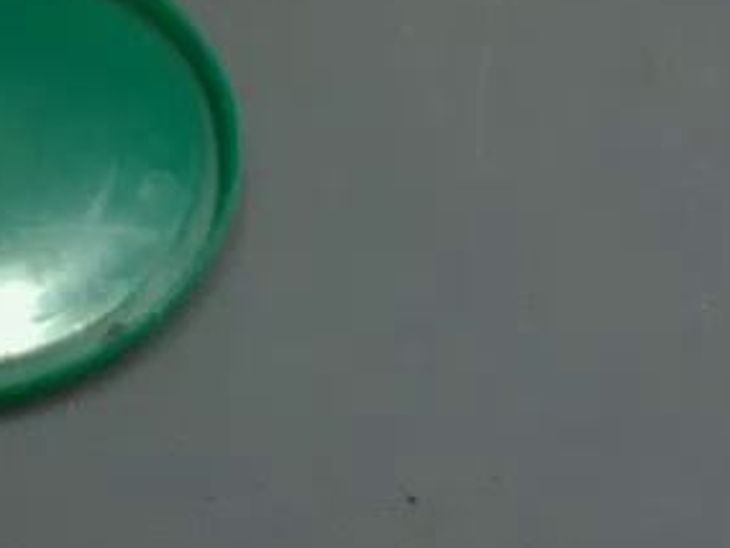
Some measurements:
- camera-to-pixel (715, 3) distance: 11.5 inches.
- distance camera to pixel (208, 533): 8.8 inches.
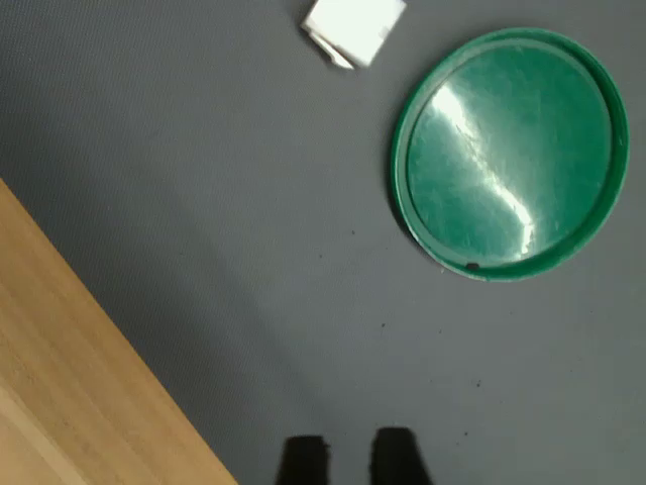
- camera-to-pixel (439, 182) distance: 8.8 inches.
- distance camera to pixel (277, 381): 9.1 inches.
